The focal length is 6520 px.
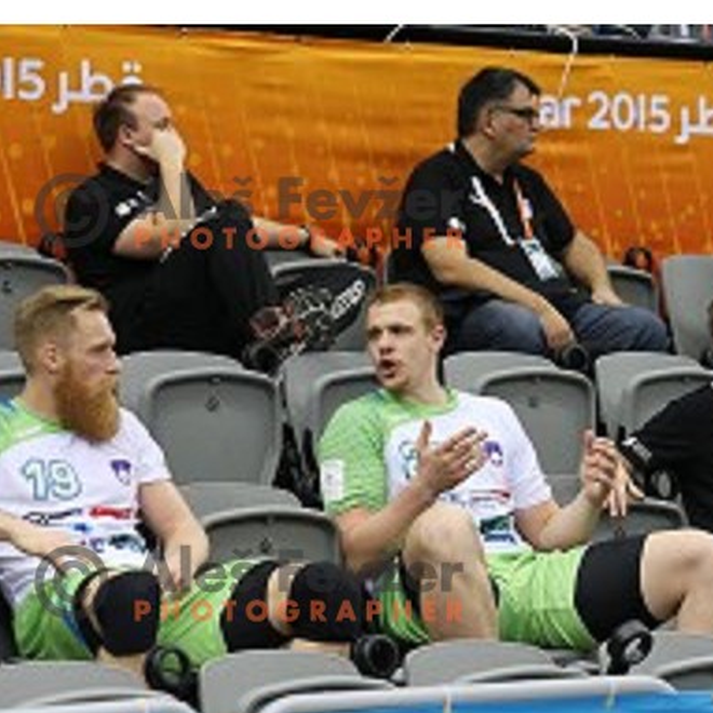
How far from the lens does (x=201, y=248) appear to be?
1973 cm

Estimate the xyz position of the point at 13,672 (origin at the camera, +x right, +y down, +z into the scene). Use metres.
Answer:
(-0.76, 0.70, 14.50)

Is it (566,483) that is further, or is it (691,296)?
(691,296)

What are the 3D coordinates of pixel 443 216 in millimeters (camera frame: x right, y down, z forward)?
(285, -455, 21236)

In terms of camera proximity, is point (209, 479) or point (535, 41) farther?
point (535, 41)

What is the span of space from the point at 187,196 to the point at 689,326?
292 centimetres

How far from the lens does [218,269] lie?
64.8ft

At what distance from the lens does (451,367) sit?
1983 centimetres

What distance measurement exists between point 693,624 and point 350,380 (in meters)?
2.52

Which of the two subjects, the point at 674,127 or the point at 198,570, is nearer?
the point at 198,570

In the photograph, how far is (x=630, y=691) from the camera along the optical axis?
14630 millimetres

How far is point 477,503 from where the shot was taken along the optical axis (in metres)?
18.0

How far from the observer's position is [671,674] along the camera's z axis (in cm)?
1561

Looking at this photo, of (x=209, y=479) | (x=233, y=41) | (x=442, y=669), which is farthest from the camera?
(x=233, y=41)

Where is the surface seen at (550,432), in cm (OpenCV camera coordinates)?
(59, 23, 1985)

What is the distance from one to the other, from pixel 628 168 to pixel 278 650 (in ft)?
28.7

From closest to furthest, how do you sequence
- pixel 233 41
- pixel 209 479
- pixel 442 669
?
pixel 442 669
pixel 209 479
pixel 233 41

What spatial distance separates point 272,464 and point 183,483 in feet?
1.08

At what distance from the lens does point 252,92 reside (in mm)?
22434

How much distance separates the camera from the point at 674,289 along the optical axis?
2290cm

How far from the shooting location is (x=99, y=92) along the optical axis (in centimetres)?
2166

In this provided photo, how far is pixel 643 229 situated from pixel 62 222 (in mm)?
3459

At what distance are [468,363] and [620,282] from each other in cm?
310
